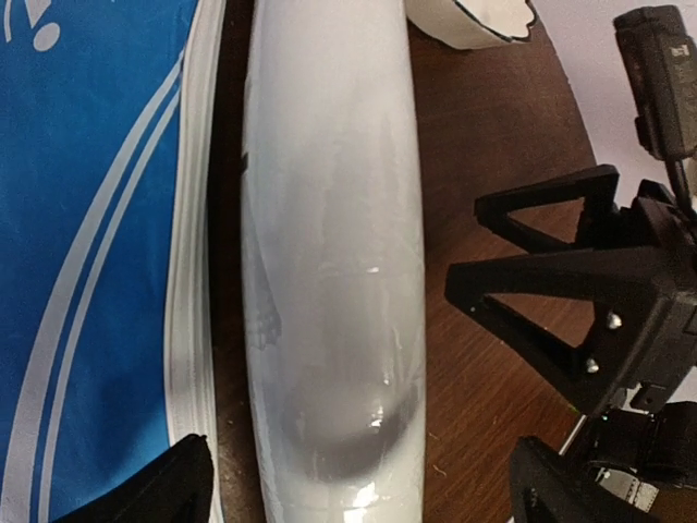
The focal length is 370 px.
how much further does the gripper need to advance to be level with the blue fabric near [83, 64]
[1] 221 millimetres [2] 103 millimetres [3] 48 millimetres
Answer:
[3]
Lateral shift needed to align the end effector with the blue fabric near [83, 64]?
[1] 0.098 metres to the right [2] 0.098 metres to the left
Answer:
[2]
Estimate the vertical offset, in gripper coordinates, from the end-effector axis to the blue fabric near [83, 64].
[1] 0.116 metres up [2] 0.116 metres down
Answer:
[1]
